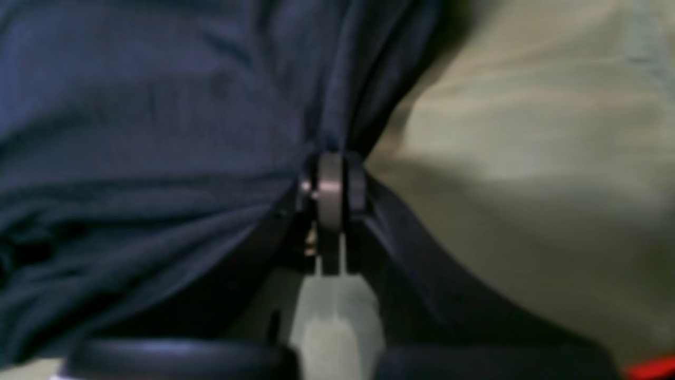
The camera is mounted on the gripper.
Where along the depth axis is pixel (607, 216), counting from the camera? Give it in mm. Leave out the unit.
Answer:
112
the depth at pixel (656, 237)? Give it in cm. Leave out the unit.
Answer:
10.8
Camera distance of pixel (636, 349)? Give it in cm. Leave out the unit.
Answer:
10.3
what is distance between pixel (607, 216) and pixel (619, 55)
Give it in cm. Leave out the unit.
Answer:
6.9
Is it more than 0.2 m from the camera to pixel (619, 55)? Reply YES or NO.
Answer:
NO
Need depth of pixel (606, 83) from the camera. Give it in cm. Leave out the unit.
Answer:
11.9
